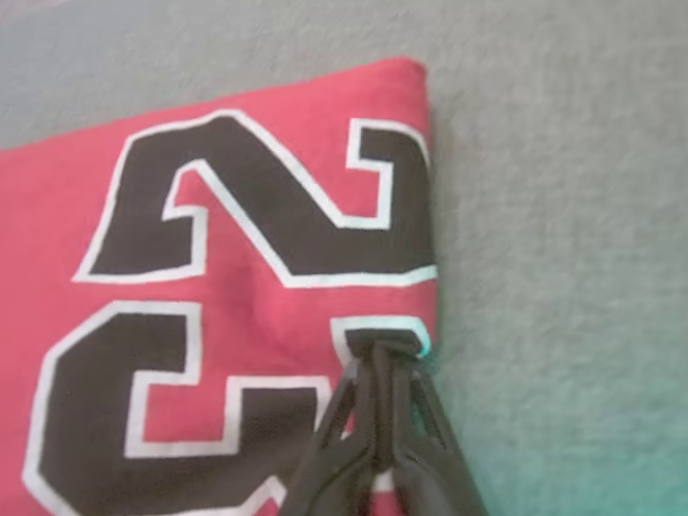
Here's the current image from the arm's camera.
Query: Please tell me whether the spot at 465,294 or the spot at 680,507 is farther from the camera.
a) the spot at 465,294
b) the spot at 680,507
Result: a) the spot at 465,294
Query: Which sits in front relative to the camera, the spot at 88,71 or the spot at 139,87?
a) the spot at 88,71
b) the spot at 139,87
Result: b) the spot at 139,87
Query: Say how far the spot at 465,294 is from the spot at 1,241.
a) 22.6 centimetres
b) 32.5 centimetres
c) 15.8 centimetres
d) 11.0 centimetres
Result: d) 11.0 centimetres
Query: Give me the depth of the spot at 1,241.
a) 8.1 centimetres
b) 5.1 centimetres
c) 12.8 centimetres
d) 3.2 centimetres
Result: c) 12.8 centimetres
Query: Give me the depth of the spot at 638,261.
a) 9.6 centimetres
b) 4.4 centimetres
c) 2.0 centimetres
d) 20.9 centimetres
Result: a) 9.6 centimetres
